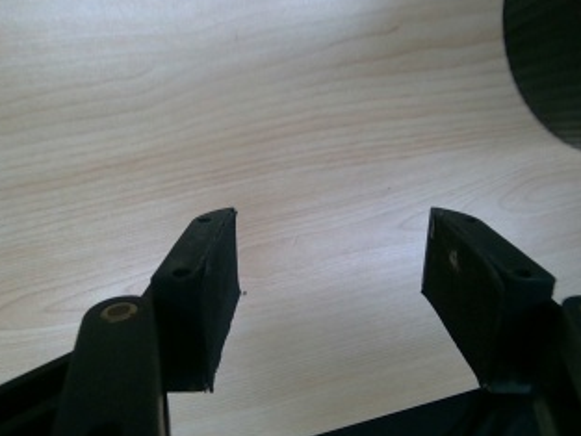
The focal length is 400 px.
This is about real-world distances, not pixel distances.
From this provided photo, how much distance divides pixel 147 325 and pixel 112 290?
0.705 ft

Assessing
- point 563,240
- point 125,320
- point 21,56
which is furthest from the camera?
point 563,240

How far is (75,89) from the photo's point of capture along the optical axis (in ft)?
0.778

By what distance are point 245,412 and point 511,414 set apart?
23.1 cm

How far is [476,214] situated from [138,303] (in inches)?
10.54

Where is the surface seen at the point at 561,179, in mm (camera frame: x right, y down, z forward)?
(198, -28, 291)

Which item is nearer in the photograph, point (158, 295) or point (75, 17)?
point (158, 295)

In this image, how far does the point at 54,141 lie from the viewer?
0.787 ft

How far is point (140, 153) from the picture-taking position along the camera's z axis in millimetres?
248

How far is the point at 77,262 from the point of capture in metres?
0.252

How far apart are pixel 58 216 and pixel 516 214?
310 millimetres

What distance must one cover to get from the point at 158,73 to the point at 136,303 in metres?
0.206

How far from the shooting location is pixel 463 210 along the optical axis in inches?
11.18

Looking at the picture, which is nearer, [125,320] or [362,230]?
[125,320]

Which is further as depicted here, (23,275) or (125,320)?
(23,275)

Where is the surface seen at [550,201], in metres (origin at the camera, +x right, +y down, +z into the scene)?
(0.190, -0.012, 0.293)

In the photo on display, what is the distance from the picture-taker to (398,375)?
0.298m

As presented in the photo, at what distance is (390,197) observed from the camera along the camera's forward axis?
275 mm

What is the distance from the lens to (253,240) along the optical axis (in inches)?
10.48

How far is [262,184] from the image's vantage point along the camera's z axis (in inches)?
10.30

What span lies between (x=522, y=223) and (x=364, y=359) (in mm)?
152

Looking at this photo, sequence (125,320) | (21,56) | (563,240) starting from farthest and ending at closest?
(563,240), (21,56), (125,320)

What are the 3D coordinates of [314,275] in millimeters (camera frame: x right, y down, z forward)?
(17, 39, 276)
